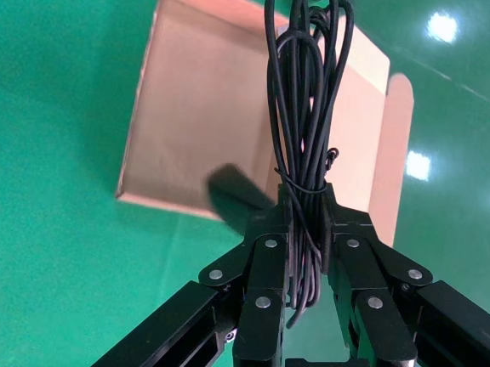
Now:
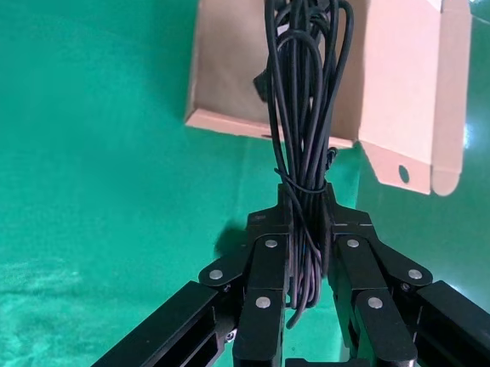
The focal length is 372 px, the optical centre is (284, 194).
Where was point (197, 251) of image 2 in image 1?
[122, 322]
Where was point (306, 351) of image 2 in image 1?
out of view
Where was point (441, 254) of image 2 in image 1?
hidden
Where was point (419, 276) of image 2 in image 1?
on the gripper
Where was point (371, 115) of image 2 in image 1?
hidden
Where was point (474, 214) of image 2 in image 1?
hidden
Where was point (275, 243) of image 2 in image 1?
on the gripper
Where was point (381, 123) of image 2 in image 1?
hidden
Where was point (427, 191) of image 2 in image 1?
hidden
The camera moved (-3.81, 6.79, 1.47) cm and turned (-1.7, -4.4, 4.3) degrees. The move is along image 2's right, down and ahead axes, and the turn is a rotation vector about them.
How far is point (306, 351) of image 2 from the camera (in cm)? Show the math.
Same point in image 1: out of view, so can't triangulate
Estimated depth ~ 40.9 cm
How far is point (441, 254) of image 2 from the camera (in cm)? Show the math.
Same point in image 1: hidden, so can't triangulate
Estimated depth ~ 50.0 cm
